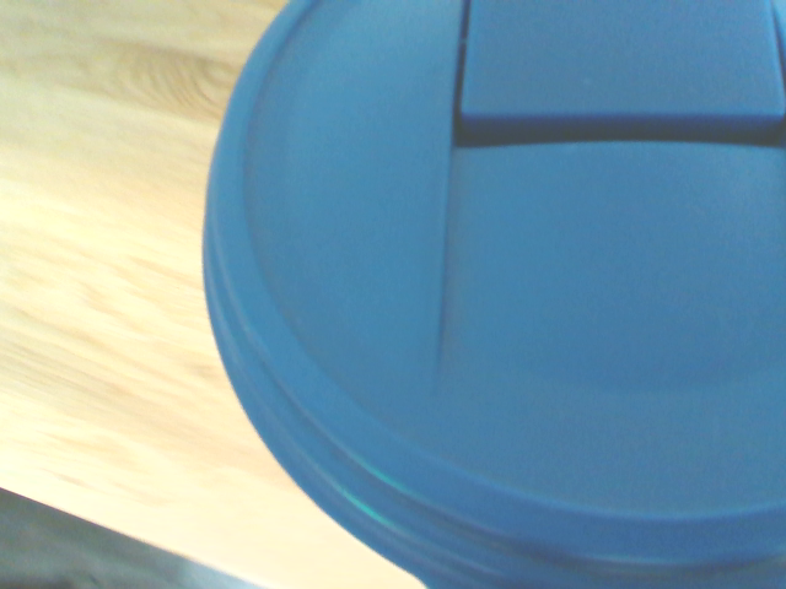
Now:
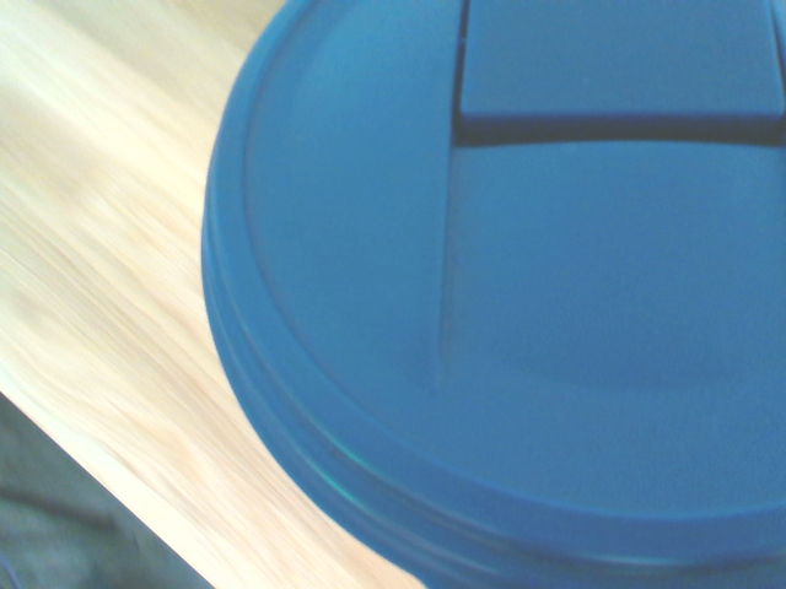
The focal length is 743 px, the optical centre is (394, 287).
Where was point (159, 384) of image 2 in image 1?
[118, 416]
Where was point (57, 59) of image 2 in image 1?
out of view
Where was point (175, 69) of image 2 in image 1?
[28, 131]
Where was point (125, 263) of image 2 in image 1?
[44, 320]
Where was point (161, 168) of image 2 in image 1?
[47, 224]
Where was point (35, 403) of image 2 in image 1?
[3, 476]
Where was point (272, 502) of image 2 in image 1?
[261, 478]
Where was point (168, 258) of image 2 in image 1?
[85, 302]
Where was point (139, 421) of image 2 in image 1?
[111, 455]
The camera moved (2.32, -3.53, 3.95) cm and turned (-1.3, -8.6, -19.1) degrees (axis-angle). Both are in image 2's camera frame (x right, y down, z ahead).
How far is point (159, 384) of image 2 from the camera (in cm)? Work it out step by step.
In image 1: (118, 416)
Lens distortion: small
Corrected for the turn = (118, 416) rotated by (1.3, 8.6, 19.1) degrees = (215, 319)
Parallax in y = 319 - 384 = -65 px
Pixels from centre = 319 - 287 = 32 px
Depth = (focal length · move down - pixels from centre · move ahead) / parallax = (743 · (-3.53) - 32 · 3.95) / (-65) = (-2622.79 - 126.4) / (-65) = -2749.19 / (-65) = 42.3 cm
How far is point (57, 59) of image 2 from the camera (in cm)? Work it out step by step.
In image 1: out of view, so can't triangulate
Depth by eye ≈ 48.6 cm
